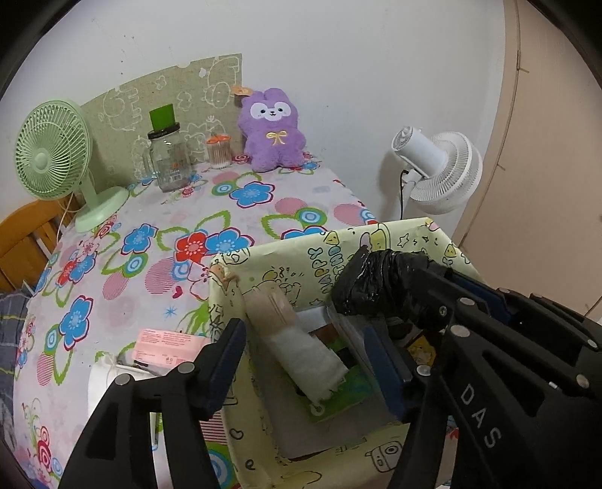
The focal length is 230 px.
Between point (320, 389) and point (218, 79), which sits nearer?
point (320, 389)

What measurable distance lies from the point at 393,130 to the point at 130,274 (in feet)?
2.634

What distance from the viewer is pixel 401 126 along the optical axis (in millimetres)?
628

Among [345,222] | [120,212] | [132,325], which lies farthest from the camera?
[120,212]

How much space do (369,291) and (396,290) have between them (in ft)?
0.069

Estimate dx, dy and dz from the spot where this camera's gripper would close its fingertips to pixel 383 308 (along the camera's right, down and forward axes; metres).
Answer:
(0.054, -0.004, 0.018)

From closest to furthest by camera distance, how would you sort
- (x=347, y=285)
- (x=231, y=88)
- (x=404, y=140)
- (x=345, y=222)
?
(x=347, y=285) < (x=345, y=222) < (x=231, y=88) < (x=404, y=140)

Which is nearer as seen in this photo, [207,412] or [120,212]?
[207,412]

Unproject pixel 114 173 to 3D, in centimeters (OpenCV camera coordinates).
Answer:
(-52.1, -24.6, 44.4)

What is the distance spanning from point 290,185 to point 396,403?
0.419 metres

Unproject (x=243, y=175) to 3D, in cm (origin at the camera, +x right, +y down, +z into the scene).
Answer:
(-12.9, -18.6, 45.9)

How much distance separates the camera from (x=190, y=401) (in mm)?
60

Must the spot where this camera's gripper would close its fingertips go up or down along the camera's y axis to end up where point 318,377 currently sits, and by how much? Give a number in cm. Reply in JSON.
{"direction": "down", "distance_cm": 4.4}

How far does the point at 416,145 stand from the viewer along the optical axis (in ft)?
1.671

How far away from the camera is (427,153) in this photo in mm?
521

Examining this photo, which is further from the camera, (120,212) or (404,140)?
(404,140)

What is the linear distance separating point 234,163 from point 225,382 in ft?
1.781

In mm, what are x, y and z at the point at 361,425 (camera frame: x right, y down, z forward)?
(48, 133, 152)

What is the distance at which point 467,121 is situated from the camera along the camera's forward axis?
644 mm

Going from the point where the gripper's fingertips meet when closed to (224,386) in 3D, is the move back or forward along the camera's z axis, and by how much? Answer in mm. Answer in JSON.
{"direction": "back", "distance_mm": 52}

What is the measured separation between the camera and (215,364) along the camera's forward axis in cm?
7.7

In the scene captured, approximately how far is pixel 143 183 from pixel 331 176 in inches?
18.75

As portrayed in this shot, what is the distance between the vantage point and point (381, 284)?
147mm

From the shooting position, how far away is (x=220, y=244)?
309 mm

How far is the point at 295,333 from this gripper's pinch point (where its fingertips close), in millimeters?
34

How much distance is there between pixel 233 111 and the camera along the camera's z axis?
18.63 inches

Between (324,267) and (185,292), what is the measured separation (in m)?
0.176
